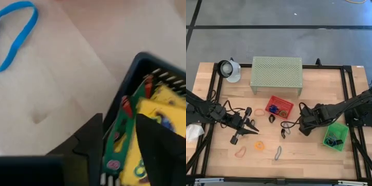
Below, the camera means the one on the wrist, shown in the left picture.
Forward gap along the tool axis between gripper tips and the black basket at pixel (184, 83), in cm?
The black basket at pixel (184, 83) is 2.9 centimetres ahead.
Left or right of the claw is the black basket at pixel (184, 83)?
Right, I think.
